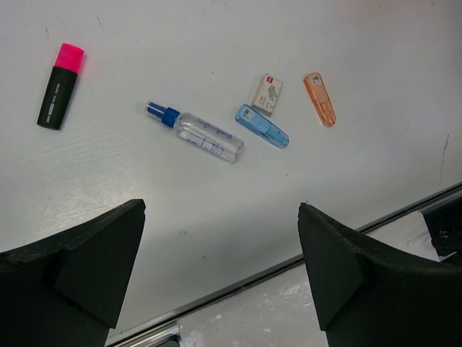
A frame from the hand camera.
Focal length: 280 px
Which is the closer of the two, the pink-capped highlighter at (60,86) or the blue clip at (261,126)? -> the pink-capped highlighter
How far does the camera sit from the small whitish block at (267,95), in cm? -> Approximately 39.6 centimeters.
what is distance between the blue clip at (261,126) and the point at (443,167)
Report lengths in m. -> Somewhere around 0.343 meters.
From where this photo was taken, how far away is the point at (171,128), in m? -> The point at (171,128) sits about 0.369 meters away.
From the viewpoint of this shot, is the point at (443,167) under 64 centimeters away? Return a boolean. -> true
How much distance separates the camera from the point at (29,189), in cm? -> I'd estimate 31.5 centimeters.
